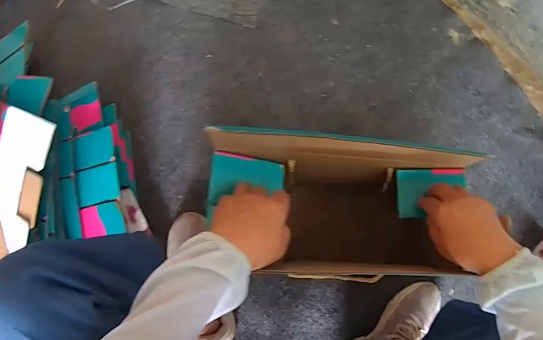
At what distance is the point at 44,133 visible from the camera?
0.399 meters

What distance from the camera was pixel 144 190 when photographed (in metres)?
0.703

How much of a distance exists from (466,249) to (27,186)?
0.508 meters

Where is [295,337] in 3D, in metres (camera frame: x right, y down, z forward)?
(0.042, 0.308, 0.656)

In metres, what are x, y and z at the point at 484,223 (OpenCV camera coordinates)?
(0.210, 0.049, 0.331)

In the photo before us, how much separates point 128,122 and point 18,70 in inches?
10.59

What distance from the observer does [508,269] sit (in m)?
0.293

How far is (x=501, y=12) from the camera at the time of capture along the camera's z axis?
68.4 centimetres

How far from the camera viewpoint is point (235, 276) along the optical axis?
1.015ft

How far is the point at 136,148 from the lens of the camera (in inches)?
28.92

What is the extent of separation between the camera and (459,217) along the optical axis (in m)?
0.355

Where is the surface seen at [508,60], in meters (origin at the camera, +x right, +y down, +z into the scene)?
(0.545, -0.274, 0.740)

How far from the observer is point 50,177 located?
0.541 meters

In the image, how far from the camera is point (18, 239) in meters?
0.405
